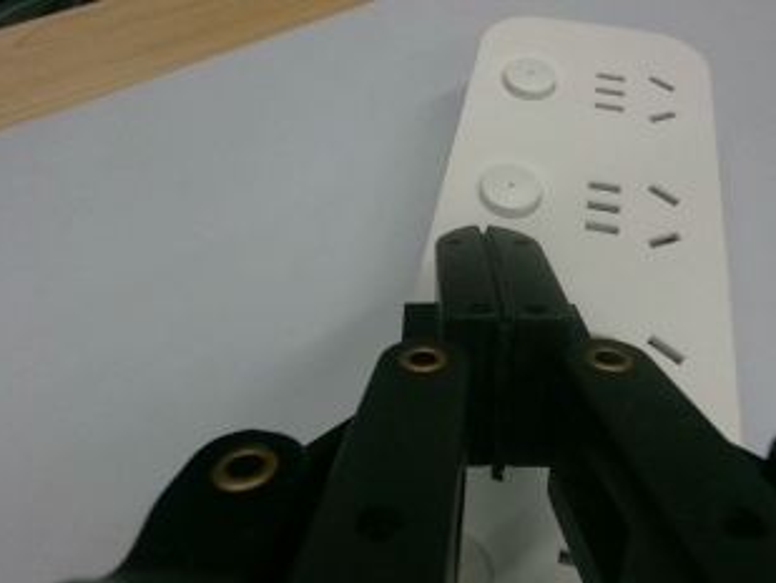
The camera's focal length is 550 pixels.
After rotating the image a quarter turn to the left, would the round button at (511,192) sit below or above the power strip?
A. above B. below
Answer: B. below
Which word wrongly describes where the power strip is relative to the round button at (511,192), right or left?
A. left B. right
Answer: A. left
